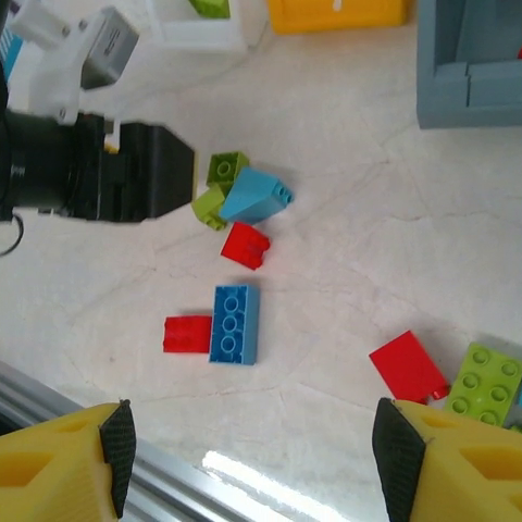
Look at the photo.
If this camera image were flipped horizontally twice, which side of the small blue plastic lego brick seen at (235, 312) would the red lego seen at (409, 372) be on: right or left?

right

Imagine showing someone this image flipped left-to-right; which object would they see farther right, the green brick seen at (488, 380) or the red lego seen at (409, 372)?

the red lego

Sweeping right in the camera image, does the gripper travel toward or away from the green brick seen at (488, 380)?

toward

